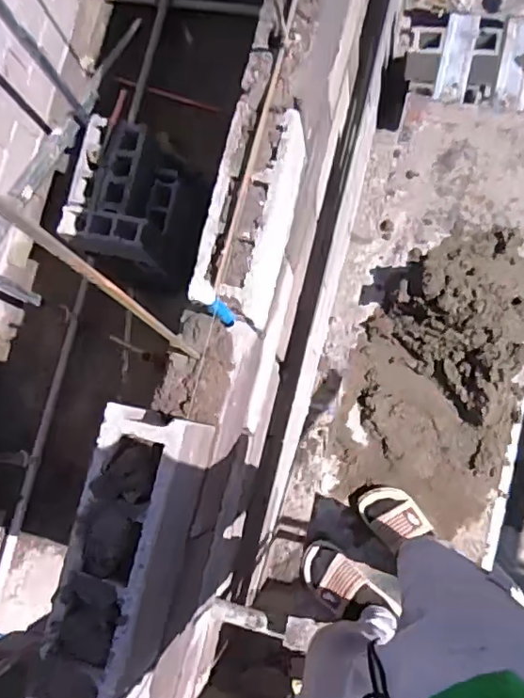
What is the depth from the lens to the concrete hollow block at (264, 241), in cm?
112.1
